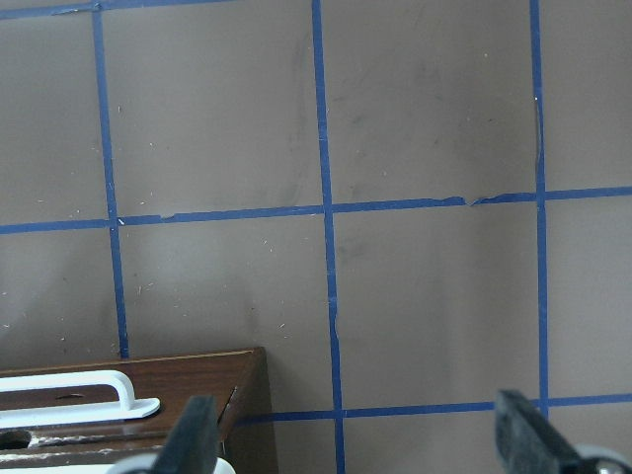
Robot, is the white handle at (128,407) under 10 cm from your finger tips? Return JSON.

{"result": false}

